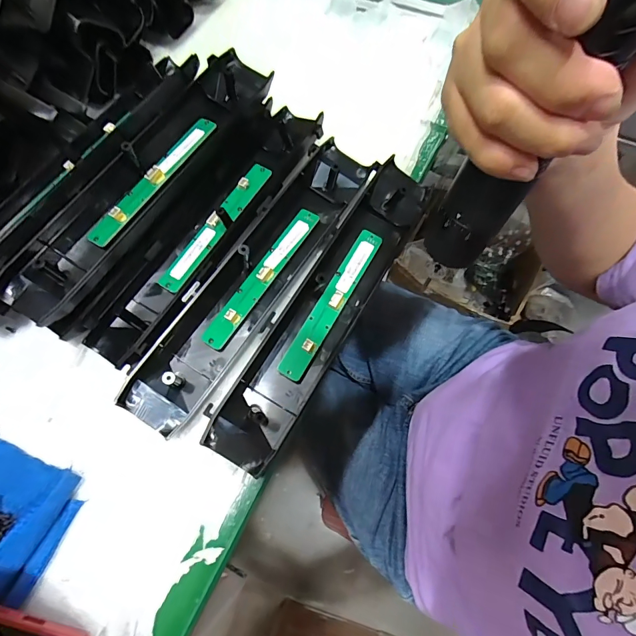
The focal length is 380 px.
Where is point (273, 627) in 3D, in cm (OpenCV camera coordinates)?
(-10.7, 73.6, 91.2)

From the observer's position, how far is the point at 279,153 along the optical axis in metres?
0.358

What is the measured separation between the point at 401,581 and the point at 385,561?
0.025 meters

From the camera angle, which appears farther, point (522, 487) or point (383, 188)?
point (383, 188)

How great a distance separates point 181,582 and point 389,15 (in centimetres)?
56.4

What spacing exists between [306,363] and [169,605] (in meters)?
0.176

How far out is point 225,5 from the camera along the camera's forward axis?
0.452 metres

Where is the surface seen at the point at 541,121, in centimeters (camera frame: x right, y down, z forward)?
(8.3, -7.3, 14.2)

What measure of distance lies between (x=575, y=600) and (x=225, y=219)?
31.9cm

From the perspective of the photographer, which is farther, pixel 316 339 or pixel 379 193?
pixel 379 193

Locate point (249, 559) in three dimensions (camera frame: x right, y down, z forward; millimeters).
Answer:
(-168, 587, 930)

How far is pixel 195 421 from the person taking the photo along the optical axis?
274 millimetres

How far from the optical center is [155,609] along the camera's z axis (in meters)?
0.243

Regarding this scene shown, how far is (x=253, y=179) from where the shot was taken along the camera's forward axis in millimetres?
342

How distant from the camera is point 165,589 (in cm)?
24.6

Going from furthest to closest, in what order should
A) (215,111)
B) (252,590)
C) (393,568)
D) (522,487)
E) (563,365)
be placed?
(252,590) → (393,568) → (215,111) → (563,365) → (522,487)

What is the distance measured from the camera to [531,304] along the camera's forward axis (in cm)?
104.0

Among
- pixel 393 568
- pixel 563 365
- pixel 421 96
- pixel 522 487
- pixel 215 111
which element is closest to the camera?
pixel 522 487

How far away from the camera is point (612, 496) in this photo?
0.195 meters

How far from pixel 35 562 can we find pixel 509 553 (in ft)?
0.982

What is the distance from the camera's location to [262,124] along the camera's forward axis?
1.154 ft

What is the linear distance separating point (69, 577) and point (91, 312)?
177 millimetres

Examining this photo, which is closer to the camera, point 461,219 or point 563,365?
point 461,219
